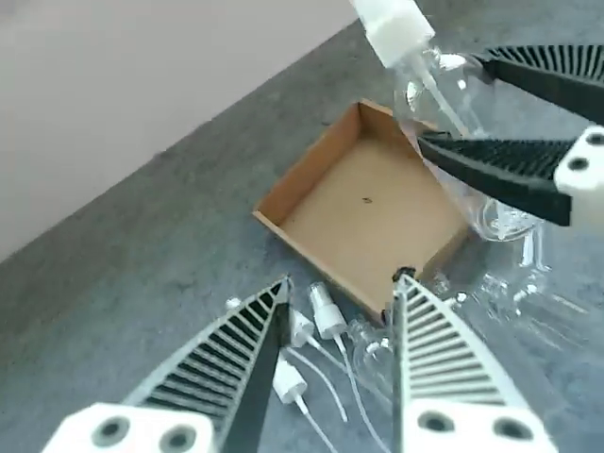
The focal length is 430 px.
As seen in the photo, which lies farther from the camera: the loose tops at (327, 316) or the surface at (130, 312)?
Depth comparison of the loose tops at (327, 316) and the surface at (130, 312): the farther is the surface at (130, 312).

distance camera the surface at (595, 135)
The camera sees the surface at (595, 135) at a depth of 13.4 cm.

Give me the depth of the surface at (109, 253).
Seen from the camera, the surface at (109, 253) lies at a depth of 47.8 cm.

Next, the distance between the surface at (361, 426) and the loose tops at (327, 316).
Measured point to point, the surface at (361, 426) and the loose tops at (327, 316) are 8.2 cm apart.

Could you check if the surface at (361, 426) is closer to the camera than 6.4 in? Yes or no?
no

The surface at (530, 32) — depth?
Looking through the camera, the surface at (530, 32) is about 43.8 cm away.

